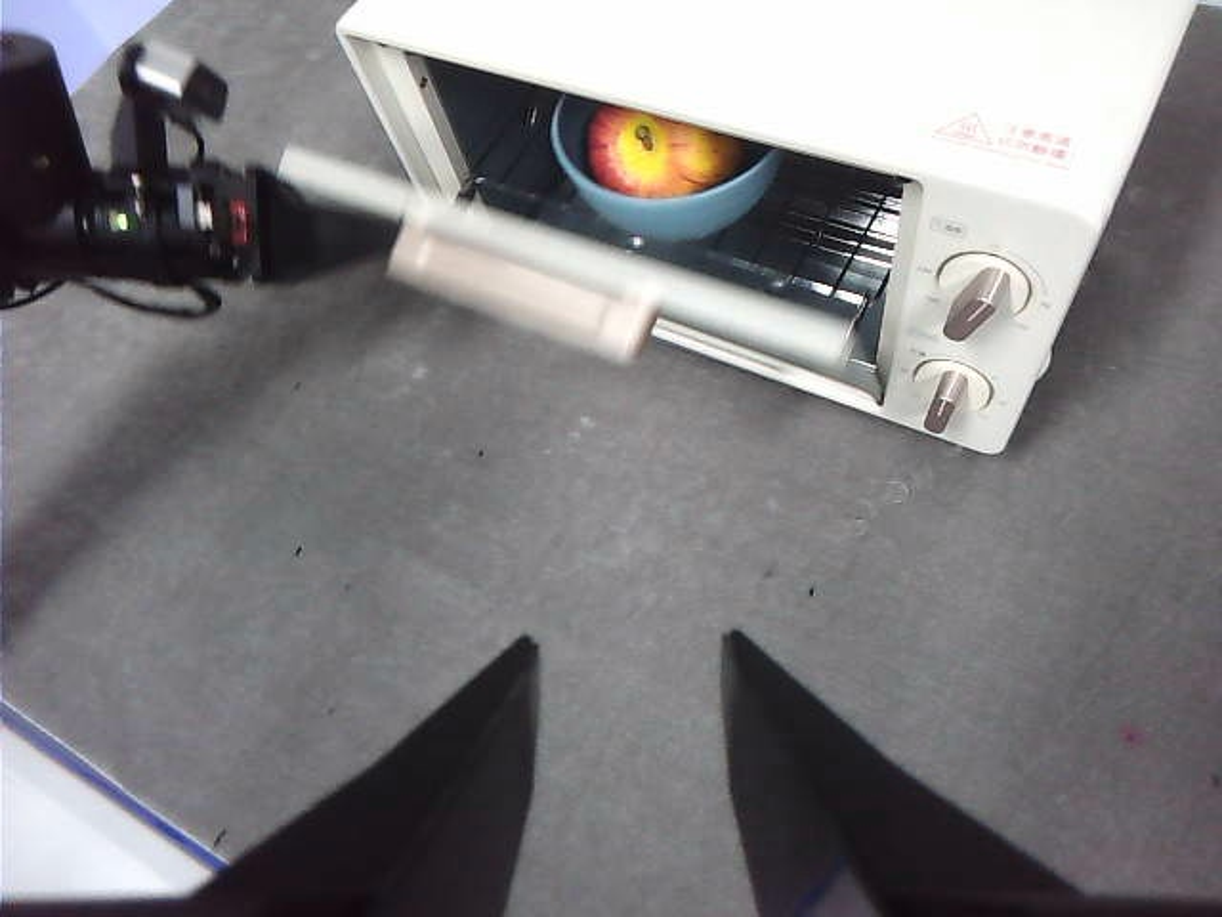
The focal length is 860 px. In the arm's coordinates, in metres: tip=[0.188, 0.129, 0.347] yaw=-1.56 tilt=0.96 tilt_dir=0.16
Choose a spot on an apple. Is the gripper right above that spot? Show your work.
Apple: pixel (657, 153)
Going straight down, the gripper lands at: (769, 905)
Gap right in the image ~ -0.018 m
Gap up in the image ~ 0.310 m
Image right, in the arm's axes = (cos(yaw), sin(yaw)) = (cos(-1.56), sin(-1.56)) = (0.011, -1.000)
Image up, in the arm's axes = (-sin(yaw), cos(yaw)) = (1.000, 0.011)
Move = gap right * image right + gap up * image up = -0.018 * (0.011, -1.000) + 0.310 * (1.000, 0.011) = (0.310, 0.021) m
New position = tip + move = (0.188, 0.129) + (0.310, 0.021) = (0.498, 0.150) m
Length of the move = sqrt(0.310**2 + 0.021**2) = 0.311 m
Lined up (within 0.02 m)? 0.311 >= 0.02, so no
